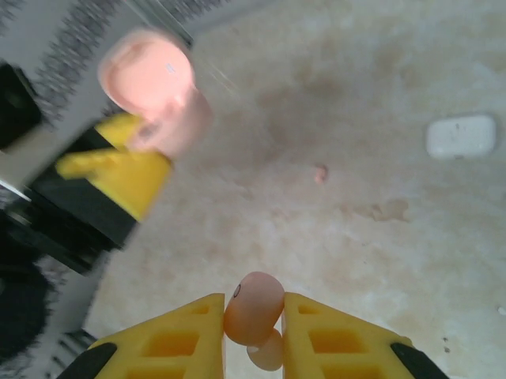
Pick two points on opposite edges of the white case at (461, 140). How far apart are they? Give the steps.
True size ≈ 4.3 cm
Endpoints: (460, 116), (463, 157)
Size in the image = √((463 - 460)² + (157 - 116)²) = 41 px
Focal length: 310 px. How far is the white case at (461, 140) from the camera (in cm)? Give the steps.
Distance from the camera = focal length · true size / size in the image = 310 · 4.3 / 41 = 32.5 cm
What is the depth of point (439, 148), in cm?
31.8
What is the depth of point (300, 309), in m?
0.081
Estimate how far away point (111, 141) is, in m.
0.210
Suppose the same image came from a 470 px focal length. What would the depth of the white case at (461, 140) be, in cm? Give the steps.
Distance from the camera = focal length · true size / size in the image = 470 · 4.3 / 41 = 49.3 cm
